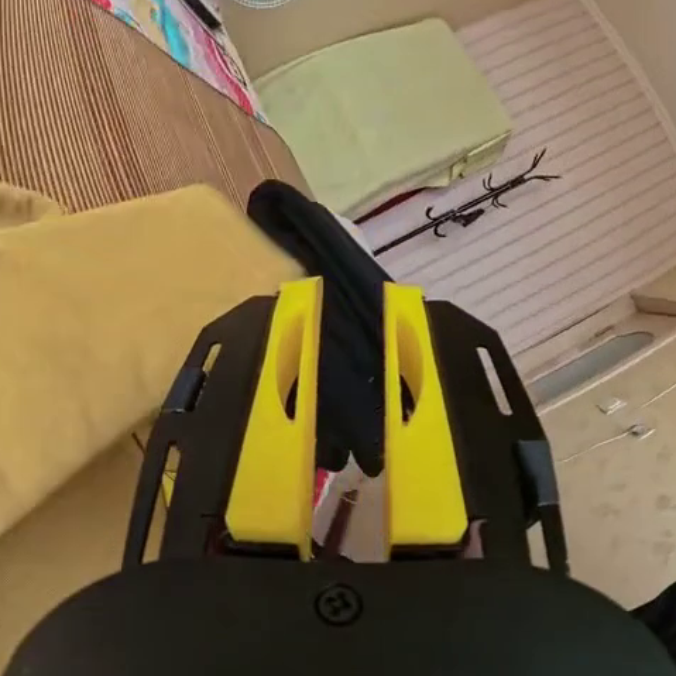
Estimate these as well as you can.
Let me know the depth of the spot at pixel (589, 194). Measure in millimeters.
2559 millimeters
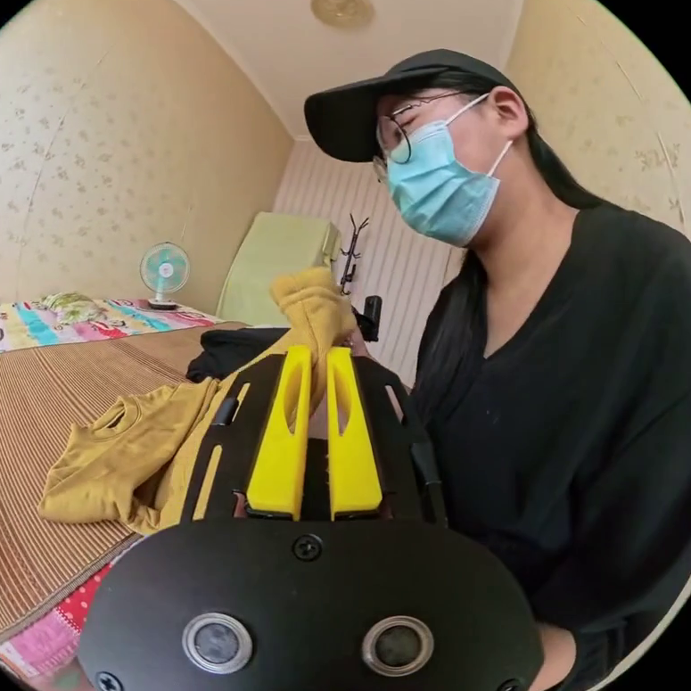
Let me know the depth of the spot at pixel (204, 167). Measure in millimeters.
1800 millimeters
